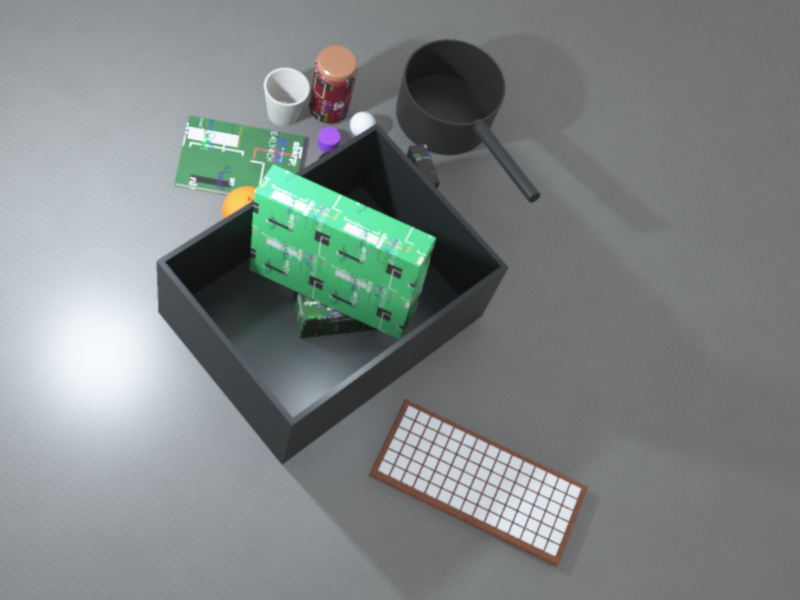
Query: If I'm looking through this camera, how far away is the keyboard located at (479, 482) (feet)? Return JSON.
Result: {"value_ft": 5.7}
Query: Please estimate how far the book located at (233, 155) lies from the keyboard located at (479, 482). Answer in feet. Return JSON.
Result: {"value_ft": 2.1}
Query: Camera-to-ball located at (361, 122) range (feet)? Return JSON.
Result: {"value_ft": 6.4}
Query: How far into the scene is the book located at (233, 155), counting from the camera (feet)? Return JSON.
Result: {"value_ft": 6.2}
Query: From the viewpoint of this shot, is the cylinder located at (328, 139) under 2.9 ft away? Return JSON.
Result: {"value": false}
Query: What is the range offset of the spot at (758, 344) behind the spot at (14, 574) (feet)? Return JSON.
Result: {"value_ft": 1.1}
